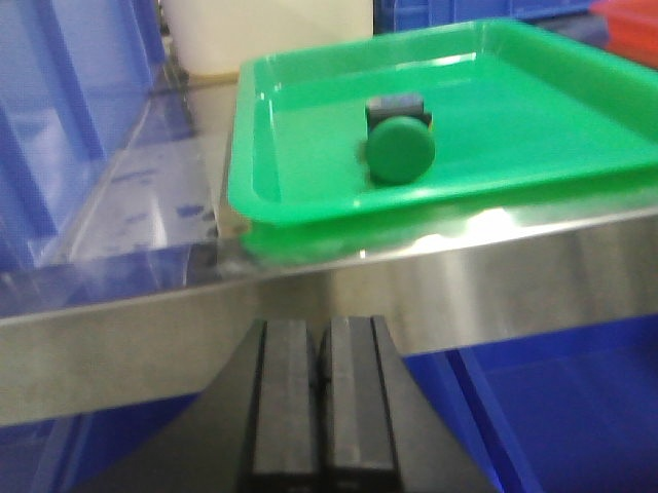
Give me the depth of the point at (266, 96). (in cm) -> 46.2 cm.
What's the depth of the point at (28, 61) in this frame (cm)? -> 27.6 cm.
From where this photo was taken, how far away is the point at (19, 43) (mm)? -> 267 mm.
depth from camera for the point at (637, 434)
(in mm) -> 796 mm.
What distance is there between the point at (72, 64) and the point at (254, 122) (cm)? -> 11.6 cm.
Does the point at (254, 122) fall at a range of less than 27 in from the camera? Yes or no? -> Yes.
